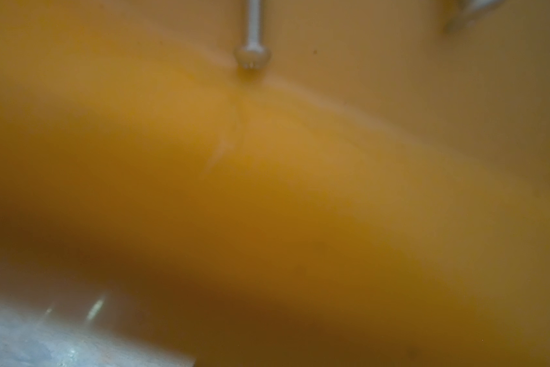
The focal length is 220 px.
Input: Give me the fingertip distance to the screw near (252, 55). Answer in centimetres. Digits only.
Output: 9
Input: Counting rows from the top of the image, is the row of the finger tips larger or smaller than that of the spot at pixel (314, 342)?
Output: smaller
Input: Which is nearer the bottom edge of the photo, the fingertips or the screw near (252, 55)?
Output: the fingertips
